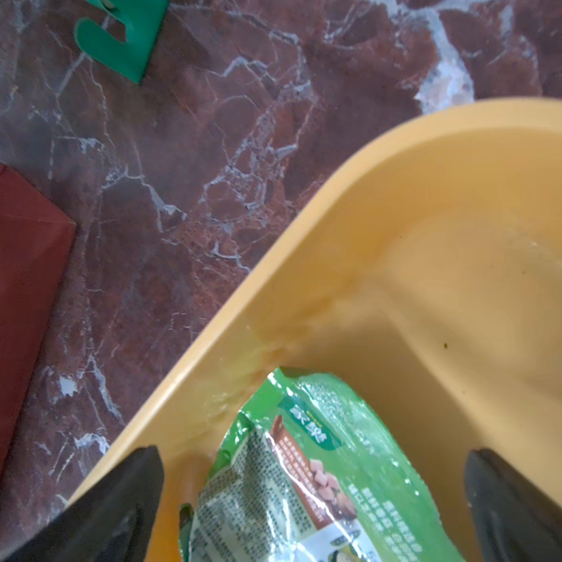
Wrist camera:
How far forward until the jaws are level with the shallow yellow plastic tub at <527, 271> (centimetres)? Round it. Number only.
4
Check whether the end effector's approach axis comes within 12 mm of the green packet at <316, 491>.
no
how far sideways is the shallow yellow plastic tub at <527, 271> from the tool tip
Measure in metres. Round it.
0.08 to the right
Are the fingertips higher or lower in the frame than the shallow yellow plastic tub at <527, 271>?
lower
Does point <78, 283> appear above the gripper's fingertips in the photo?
yes
